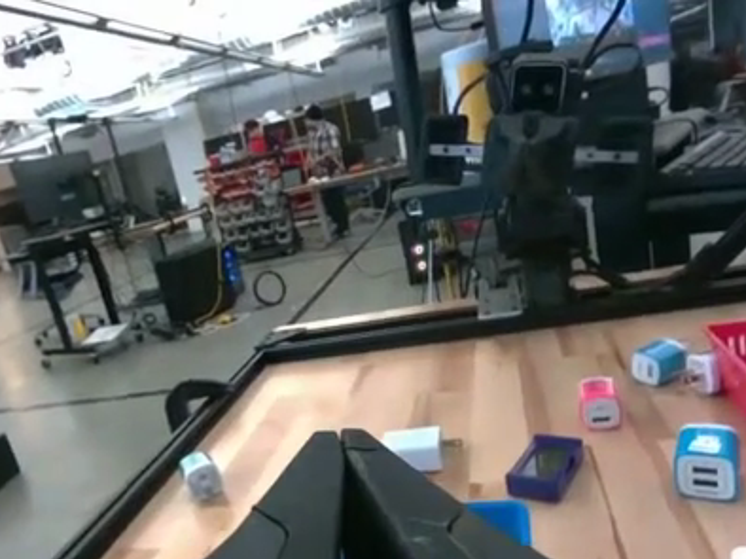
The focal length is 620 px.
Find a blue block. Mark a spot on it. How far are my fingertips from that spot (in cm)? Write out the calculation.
Where the fingertips would meet: pixel (340, 454), depth ~ 11.0 cm
Blue block: pixel (705, 448), depth ~ 36.6 cm
Ahead = object depth - fingertip depth = 36.6 - 11.0 = 25.6 cm
Right of the fingertips ~ 24.4 cm
Down from the fingertips ~ 4.2 cm
Straight-line distance = sqrt(ahead**2 + right**2 + down**2) = sqrt(25.6**2 + 24.4**2 + 4.2**2) = 35.6 cm
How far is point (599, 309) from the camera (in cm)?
69.1
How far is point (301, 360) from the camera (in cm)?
80.8
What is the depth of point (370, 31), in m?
4.815
